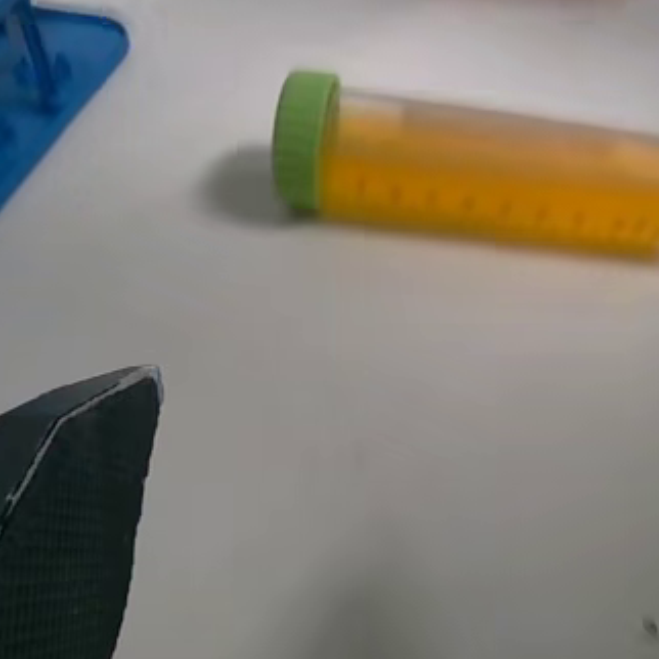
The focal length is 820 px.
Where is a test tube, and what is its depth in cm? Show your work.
Position in the image: (361, 156)
Edges: (498, 239), (521, 114)
Span in the image = √((521 − 498)² + (239 − 114)²) = 127 px
True span ≈ 3.1 cm
Depth = focal length × true span / span in the image = 820 × 3.1 / 127 = 20.0 cm
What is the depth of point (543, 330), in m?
0.18
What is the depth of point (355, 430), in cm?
16.0
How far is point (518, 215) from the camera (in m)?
0.20
